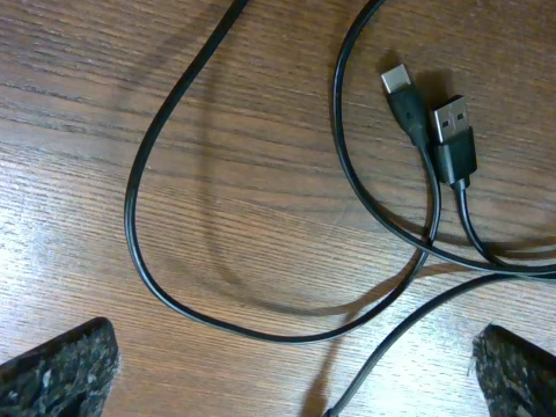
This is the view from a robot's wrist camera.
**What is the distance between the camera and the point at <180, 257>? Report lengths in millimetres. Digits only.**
161

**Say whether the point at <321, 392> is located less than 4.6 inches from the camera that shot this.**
no

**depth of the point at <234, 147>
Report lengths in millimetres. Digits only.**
140

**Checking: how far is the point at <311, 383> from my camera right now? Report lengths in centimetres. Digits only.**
19.1

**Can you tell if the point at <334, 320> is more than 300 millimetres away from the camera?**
no

